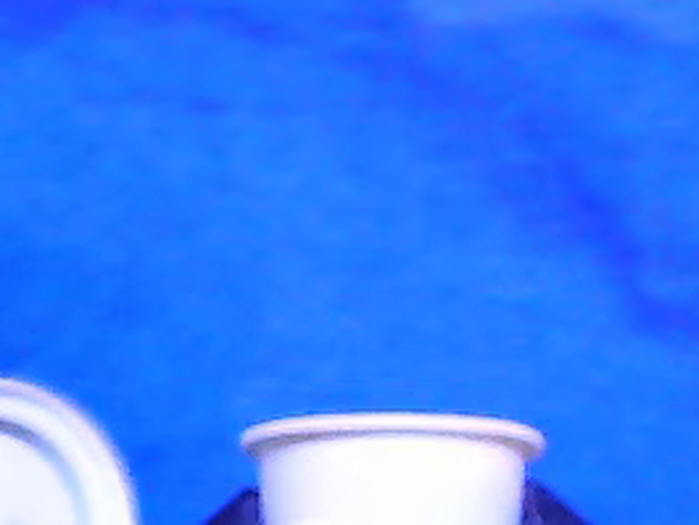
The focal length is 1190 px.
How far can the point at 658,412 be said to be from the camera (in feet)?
0.56

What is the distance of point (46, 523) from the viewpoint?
5.86 inches

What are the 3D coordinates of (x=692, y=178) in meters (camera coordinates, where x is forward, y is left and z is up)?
(0.177, -0.051, 0.013)

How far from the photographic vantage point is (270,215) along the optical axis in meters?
0.18

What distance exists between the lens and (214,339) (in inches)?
6.70

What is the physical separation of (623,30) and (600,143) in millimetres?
18

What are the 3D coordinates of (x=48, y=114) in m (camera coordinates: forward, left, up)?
(0.182, 0.046, 0.023)

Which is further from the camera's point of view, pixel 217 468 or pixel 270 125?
pixel 270 125

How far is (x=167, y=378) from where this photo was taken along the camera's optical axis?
16.7cm

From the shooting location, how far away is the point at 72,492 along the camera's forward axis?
15.2cm

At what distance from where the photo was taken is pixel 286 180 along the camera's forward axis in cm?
18.1

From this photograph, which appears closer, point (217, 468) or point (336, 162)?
point (217, 468)

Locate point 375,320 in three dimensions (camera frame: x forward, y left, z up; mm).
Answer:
(173, -4, -8)

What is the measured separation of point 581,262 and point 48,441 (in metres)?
0.08

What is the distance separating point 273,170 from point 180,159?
14 millimetres

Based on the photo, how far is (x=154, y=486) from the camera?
6.30 inches

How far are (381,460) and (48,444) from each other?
0.202 ft

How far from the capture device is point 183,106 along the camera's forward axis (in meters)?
0.18

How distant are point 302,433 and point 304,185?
0.08 meters

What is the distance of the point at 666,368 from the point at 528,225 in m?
0.03
